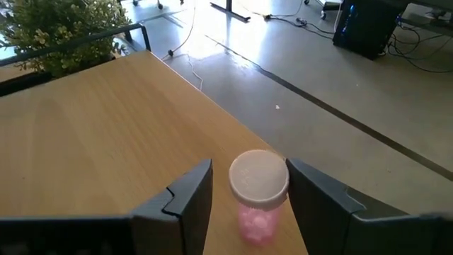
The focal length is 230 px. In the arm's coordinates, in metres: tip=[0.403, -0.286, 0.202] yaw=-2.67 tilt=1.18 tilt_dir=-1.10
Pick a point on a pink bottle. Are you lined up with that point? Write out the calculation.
Pink bottle: pixel (258, 195)
Going straight down, the gripper lands at: (253, 166)
Error right in the image ≈ 0.000 m
Error up in the image ≈ -0.019 m
Image right, in the arm's axes = (cos(yaw), sin(yaw)) = (cos(-2.67), sin(-2.67)) = (-0.891, -0.454)
Image up, in the arm's axes = (-sin(yaw), cos(yaw)) = (0.454, -0.891)
Move = error right * image right + error up * image up = 0.000 * (-0.891, -0.454) + (-0.019) * (0.454, -0.891) = (-0.009, 0.017) m
Target = tip + move = (0.403, -0.286) + (-0.009, 0.017) = (0.394, -0.269) m
Distance to move = sqrt((-0.009)^2 + 0.017^2) = 0.019 m
Lined up (within 0.02 m)? 0.019 < 0.02, so yes
